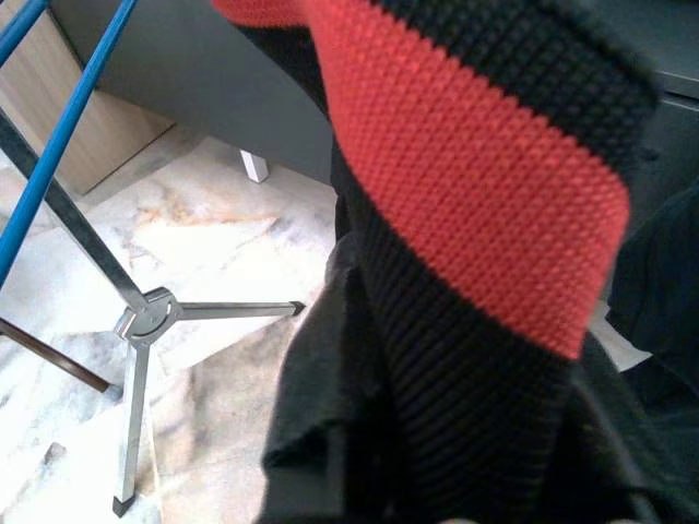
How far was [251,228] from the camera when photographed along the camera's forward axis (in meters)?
1.00

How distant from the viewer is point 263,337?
849 millimetres

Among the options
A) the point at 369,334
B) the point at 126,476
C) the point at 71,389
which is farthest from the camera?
the point at 71,389

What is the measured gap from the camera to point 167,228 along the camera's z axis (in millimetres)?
1021

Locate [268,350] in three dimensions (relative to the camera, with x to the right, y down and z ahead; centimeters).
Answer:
(-15.3, 17.8, 83.4)

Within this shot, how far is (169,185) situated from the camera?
110.3 centimetres

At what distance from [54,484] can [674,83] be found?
987 mm

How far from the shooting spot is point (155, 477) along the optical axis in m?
0.72

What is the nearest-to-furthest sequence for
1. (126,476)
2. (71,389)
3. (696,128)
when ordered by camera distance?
1. (696,128)
2. (126,476)
3. (71,389)

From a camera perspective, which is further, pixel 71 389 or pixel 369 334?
pixel 71 389

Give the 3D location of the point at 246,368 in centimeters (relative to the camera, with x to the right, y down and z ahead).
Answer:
(-19.1, 20.7, 81.9)

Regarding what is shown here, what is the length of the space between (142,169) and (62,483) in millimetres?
732

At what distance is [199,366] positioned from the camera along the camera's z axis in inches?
32.69

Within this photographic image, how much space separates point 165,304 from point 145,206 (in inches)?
22.86

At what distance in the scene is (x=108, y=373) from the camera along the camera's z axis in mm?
827

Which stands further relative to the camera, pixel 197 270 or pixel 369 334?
pixel 197 270

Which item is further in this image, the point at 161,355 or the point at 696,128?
the point at 161,355

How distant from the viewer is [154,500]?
2.296ft

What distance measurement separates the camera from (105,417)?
30.80 inches

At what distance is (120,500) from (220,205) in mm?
623

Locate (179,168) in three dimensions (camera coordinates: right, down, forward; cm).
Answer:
(-43.6, -22.6, 113.4)

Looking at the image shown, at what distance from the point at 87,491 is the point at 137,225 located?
0.56 metres

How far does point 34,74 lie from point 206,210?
0.42m
